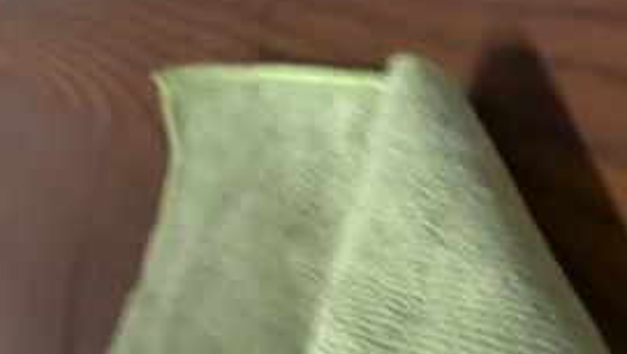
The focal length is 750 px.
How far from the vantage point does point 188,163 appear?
0.30m

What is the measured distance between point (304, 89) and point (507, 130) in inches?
3.33

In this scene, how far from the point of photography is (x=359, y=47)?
245 mm

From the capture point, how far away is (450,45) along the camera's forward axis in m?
0.21

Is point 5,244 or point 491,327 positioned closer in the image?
point 491,327

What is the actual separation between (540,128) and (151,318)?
17.6cm

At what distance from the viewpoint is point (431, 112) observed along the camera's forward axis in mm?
178

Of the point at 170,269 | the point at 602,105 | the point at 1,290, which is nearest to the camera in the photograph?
the point at 602,105

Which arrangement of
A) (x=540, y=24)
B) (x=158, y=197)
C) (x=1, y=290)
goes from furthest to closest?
(x=1, y=290)
(x=158, y=197)
(x=540, y=24)

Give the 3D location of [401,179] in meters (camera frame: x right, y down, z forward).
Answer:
(0.020, 0.001, 0.174)

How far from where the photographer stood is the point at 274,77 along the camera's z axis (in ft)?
0.88

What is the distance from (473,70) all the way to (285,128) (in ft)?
0.24

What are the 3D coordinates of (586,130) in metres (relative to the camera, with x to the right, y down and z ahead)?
(0.059, -0.010, 0.170)

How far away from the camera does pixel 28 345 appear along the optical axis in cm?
40.9

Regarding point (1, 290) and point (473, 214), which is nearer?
point (473, 214)

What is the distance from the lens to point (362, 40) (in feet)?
0.81

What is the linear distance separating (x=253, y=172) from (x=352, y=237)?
0.09 metres

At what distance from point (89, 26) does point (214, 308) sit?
0.29 meters

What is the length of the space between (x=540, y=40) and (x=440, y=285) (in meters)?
0.07

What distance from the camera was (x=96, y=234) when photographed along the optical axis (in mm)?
378

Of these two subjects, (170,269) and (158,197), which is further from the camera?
(158,197)

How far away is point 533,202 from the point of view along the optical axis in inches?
6.89

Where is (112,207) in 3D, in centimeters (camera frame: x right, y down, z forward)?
(-10.2, 1.5, 37.1)
